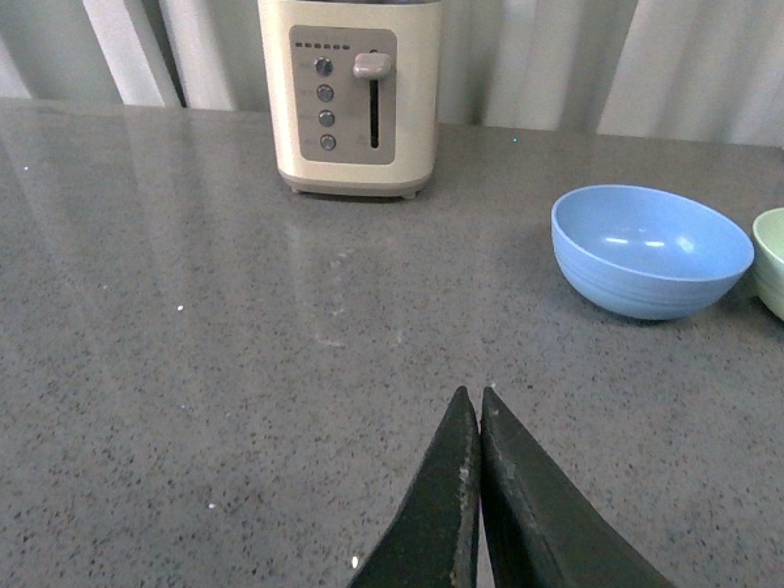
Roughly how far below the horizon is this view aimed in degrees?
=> 35
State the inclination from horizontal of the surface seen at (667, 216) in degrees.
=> 68
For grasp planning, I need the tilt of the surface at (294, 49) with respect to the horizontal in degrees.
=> 89
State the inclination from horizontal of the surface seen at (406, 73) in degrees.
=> 89
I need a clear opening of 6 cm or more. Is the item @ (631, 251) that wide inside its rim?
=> Yes.
